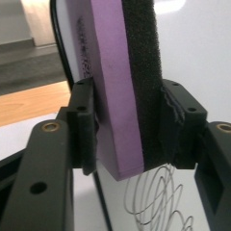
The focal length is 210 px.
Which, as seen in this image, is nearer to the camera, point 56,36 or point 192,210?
point 56,36

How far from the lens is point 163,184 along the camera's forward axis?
0.163 metres

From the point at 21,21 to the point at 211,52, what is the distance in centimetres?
154.3

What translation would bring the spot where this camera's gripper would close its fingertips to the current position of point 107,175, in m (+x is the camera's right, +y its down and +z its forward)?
(-0.009, 0.046, 0.037)

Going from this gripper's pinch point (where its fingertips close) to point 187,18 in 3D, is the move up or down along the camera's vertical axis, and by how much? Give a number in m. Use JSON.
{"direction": "up", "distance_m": 0.063}

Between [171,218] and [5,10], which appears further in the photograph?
[5,10]

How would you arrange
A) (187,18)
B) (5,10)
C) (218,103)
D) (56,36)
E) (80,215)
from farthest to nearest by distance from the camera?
(5,10) > (80,215) > (218,103) > (187,18) > (56,36)

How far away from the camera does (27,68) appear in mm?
1382

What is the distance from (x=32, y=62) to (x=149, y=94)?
1.490 metres

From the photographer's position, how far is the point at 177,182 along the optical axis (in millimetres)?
167

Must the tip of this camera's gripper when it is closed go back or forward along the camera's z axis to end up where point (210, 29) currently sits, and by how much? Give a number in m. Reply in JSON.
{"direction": "forward", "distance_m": 0.046}

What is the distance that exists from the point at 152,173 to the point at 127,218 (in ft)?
0.127

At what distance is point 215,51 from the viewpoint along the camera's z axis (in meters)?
0.159

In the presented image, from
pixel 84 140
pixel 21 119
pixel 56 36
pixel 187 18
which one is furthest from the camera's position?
pixel 21 119

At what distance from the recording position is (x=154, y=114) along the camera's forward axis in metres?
0.102

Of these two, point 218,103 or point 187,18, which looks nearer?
point 187,18

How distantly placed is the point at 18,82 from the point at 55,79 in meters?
0.223

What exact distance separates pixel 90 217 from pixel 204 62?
0.726 feet

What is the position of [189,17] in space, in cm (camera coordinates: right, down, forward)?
(5.1, -6.8, 14.6)

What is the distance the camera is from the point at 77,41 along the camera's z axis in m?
0.109

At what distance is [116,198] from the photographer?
15.1 centimetres

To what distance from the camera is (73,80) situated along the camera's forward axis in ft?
0.417

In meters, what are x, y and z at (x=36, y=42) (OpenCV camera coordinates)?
(-0.579, -0.536, 1.527)

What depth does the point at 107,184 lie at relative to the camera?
0.479 feet

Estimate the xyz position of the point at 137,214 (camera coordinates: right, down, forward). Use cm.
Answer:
(1.6, 7.5, 15.9)

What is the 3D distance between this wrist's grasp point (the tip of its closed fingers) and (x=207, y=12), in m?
0.103

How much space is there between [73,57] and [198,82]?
0.313ft
